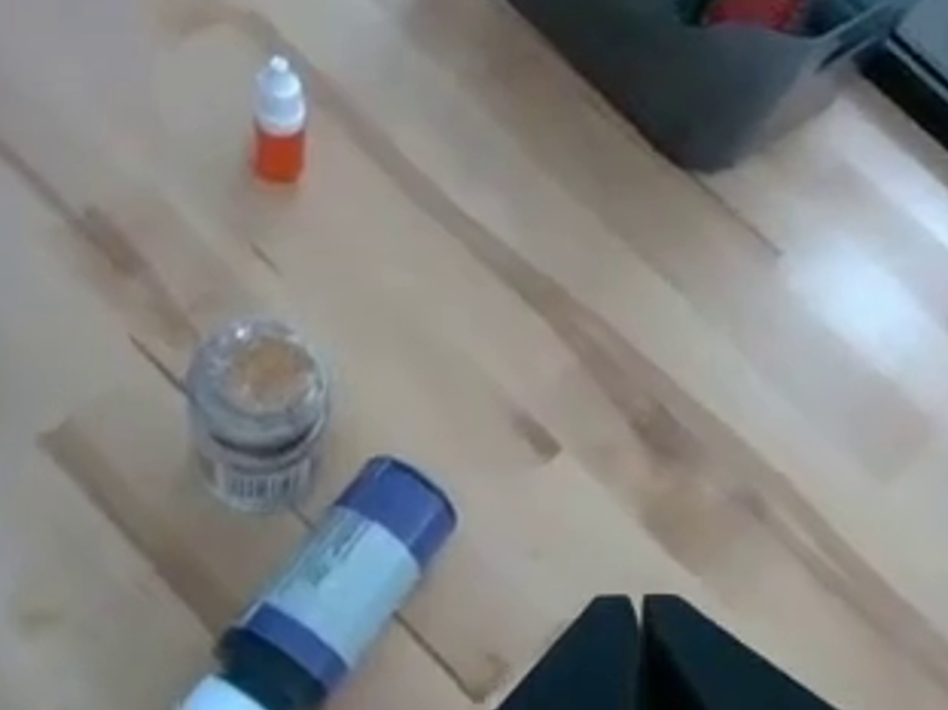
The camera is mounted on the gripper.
**How far into the scene is the jar located at column 254, row 382, counting from the camera, in centimetres? Return JSON.**
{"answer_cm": 27.3}

**Could a parallel gripper set to 2.6 cm close around the jar located at column 254, row 382? Return JSON.**
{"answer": false}

